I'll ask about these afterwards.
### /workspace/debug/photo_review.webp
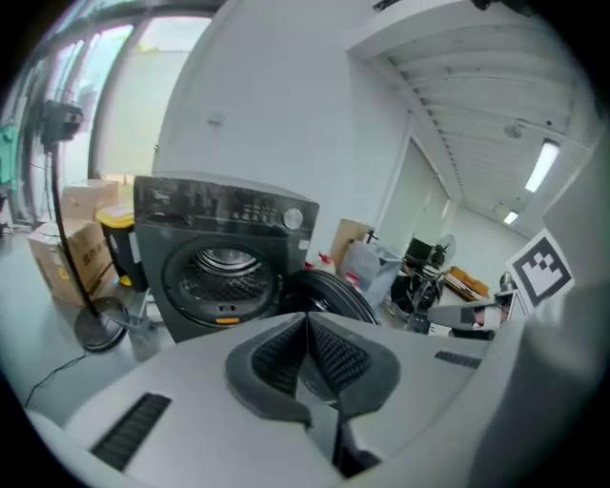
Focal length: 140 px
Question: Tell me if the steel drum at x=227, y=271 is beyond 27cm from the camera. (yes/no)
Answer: Yes

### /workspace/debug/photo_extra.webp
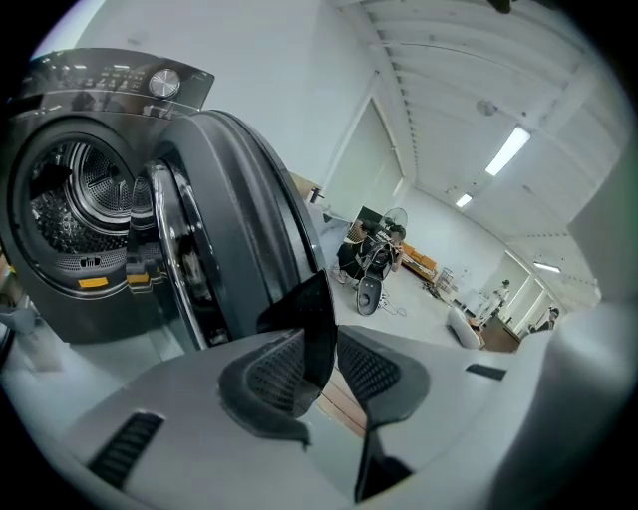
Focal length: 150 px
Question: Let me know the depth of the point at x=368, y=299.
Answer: 162.2cm

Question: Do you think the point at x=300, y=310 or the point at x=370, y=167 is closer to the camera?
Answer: The point at x=300, y=310

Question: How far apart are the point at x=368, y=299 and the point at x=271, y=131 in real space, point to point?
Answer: 185.4cm

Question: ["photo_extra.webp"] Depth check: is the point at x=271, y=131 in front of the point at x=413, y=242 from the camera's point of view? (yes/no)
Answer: Yes

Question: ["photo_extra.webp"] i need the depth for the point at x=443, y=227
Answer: 404.6cm

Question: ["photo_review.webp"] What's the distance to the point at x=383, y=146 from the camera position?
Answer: 135.2cm

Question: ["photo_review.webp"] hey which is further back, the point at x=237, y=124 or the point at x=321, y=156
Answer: The point at x=321, y=156

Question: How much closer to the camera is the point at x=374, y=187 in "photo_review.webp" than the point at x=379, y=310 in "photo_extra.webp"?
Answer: 23.9cm

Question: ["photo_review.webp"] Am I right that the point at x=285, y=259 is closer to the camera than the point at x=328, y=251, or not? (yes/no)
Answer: Yes

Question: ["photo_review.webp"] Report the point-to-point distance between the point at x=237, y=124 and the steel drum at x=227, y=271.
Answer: 97.8cm

